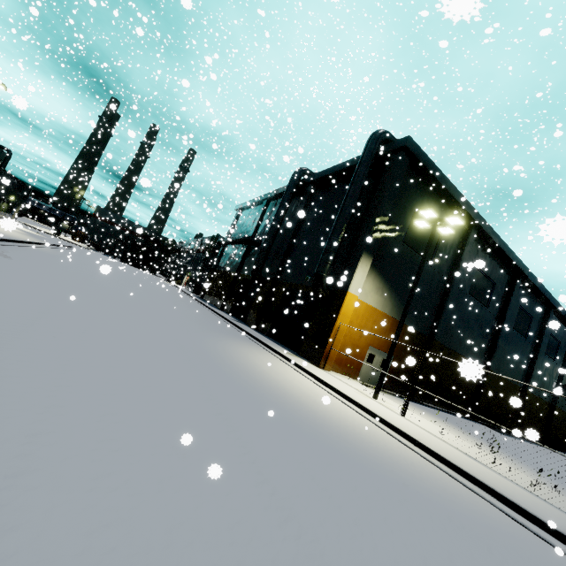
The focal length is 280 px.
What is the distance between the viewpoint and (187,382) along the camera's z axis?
6.50m

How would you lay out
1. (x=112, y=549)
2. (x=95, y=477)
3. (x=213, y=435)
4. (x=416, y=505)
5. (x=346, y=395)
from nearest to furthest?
(x=112, y=549), (x=95, y=477), (x=213, y=435), (x=416, y=505), (x=346, y=395)

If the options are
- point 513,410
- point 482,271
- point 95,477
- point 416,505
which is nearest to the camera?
point 95,477

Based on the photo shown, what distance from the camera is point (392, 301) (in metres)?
20.2

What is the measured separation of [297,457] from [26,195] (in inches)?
1825

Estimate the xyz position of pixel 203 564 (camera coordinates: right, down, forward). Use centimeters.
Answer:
(-67, 238, 239)

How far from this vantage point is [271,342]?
20406 mm

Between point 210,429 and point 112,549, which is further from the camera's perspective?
point 210,429

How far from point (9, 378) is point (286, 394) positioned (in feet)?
22.3

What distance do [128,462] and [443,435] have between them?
41.2 ft

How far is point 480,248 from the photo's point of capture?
25.3m

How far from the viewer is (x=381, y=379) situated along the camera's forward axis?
13.9m

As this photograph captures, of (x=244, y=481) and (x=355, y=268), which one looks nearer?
(x=244, y=481)

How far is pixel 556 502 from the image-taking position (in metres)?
8.30

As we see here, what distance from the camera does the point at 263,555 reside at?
2719 mm

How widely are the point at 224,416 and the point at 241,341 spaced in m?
11.2

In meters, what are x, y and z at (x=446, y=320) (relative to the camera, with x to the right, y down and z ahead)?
(13.18, 3.04, 22.86)

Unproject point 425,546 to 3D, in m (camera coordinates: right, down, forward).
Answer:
(2.01, 3.70, 3.98)

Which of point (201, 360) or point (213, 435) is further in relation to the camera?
point (201, 360)

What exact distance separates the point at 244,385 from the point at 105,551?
19.7 feet

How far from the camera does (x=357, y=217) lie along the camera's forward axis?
20.4 meters

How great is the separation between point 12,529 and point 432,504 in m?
6.36

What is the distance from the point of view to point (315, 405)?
29.9 feet
